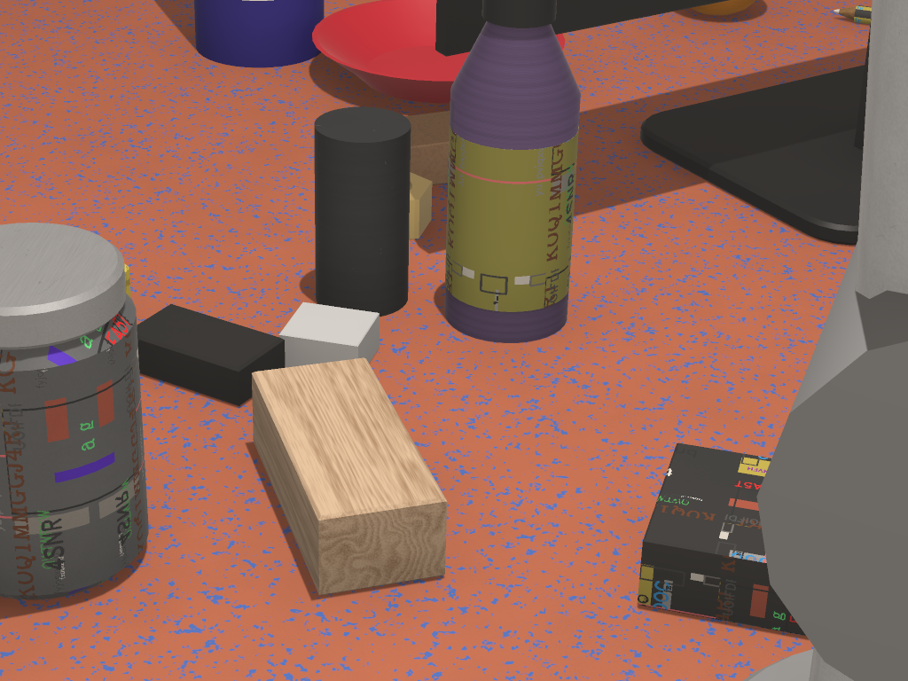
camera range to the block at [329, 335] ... 782 millimeters
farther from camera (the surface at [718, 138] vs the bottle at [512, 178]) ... the surface at [718, 138]
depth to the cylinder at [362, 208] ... 808 millimeters
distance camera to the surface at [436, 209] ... 936 millimeters
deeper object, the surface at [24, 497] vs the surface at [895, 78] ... the surface at [24, 497]
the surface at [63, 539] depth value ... 630 millimeters
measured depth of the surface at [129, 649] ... 623 millimeters
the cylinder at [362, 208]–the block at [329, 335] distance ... 61 millimeters
